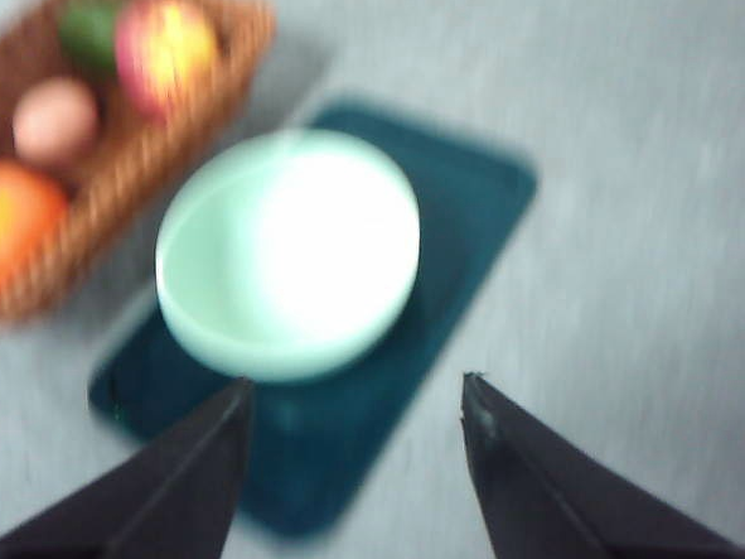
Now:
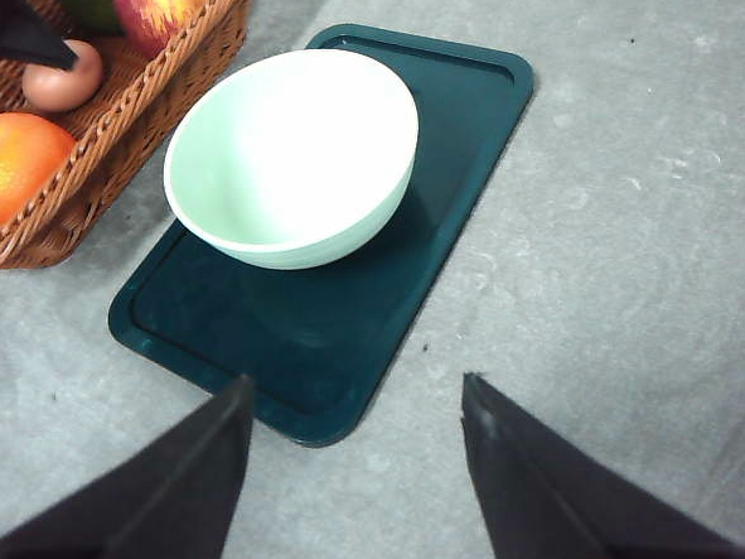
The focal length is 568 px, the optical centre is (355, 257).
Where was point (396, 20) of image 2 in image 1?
[404, 93]
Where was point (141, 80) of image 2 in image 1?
[140, 149]
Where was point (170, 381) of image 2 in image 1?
hidden
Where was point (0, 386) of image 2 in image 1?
out of view
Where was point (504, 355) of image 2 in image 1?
hidden
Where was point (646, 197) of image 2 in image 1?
[640, 320]
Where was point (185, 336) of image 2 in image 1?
[166, 423]
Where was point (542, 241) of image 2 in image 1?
[535, 356]
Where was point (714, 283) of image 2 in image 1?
[701, 422]
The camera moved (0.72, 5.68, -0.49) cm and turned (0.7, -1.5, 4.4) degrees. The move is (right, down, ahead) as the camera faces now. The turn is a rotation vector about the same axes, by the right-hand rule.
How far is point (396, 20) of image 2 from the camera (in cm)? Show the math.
Match in image 1: (404, 93)
Lens distortion: small
Without the rotation = (404, 93) rotated by (-0.7, 1.5, -4.4) degrees = (406, 96)
Shift in y = 96 − 20 = 76 px
Pixels from centre = 96 − 257 = -161 px
Depth = (focal length × move down − pixels from centre × move ahead) / shift = (568 × 5.68 − (-161) × (-0.49)) / 76 = (3226.24 − 78.89) / 76 = 3147.35 / 76 = 41.4 cm
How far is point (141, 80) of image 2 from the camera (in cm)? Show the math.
Match in image 1: (140, 149)
Lens distortion: small
Without the rotation = (140, 149) rotated by (-0.7, 1.5, -4.4) degrees = (150, 173)
Shift in y = 173 − 80 = 93 px
Pixels from centre = 173 − 257 = -84 px
Depth = (focal length × move down − pixels from centre × move ahead) / shift = (568 × 5.68 − (-84) × (-0.49)) / 93 = (3226.24 − 41.16) / 93 = 3185.08 / 93 = 34.2 cm
